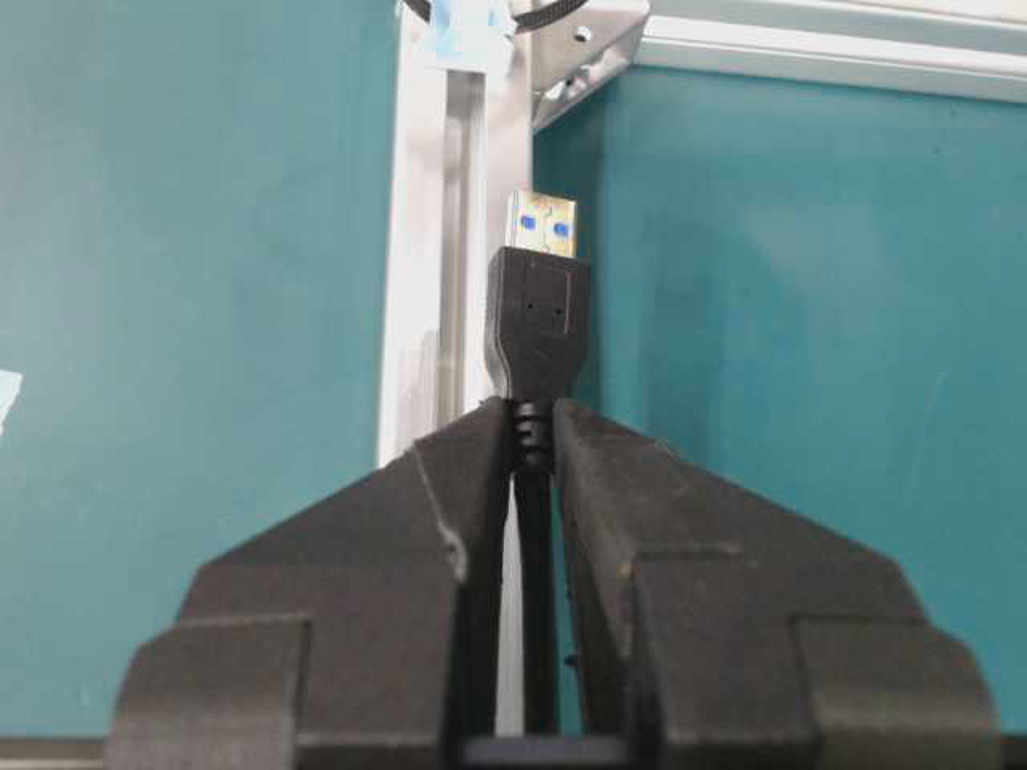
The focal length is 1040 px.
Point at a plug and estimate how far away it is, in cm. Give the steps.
Location: (541, 313)
Endpoints: (487, 327), (588, 331)
Span in pixels = sqrt((588 - 487)**2 + (331 - 327)**2) = 101 px
Real span ~ 1.6 cm
Distance = focal length * real span / span in pixels = 1040 * 1.6 / 101 = 16.5 cm
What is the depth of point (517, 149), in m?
0.219
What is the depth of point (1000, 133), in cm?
27.5
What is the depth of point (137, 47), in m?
0.246
